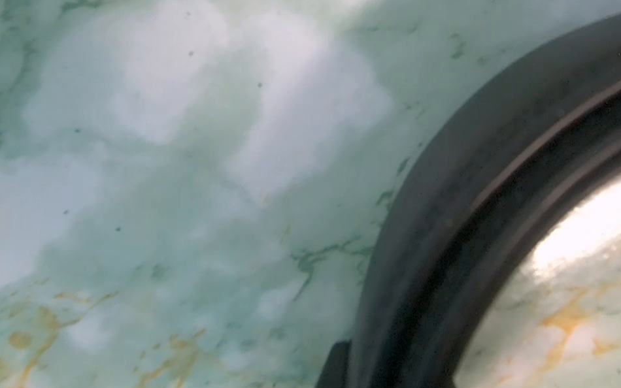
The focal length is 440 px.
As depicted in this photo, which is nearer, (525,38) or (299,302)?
(525,38)

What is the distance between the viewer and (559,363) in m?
0.094

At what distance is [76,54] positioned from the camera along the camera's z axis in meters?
0.091

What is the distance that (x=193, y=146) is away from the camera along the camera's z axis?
3.65 inches

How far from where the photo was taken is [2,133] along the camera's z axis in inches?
3.93

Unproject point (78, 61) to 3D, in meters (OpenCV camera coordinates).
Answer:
(-0.045, -0.025, 0.091)

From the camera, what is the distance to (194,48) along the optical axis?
0.086 m

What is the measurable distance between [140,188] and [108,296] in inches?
1.03

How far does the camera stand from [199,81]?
88 mm

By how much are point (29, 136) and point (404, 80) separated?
0.256 ft

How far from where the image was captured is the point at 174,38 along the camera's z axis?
0.086m

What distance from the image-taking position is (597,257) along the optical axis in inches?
3.30

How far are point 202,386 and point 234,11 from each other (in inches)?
3.13

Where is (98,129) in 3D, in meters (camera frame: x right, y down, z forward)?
(-0.042, -0.013, 0.096)

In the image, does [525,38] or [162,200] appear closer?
[525,38]

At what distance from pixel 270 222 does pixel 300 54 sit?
0.109ft

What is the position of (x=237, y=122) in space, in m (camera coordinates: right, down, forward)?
(-0.014, -0.014, 0.089)

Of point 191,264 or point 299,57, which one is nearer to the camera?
point 299,57

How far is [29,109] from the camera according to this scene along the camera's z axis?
9.7 cm

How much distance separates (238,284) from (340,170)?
1.32 inches

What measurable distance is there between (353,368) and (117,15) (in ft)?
0.242
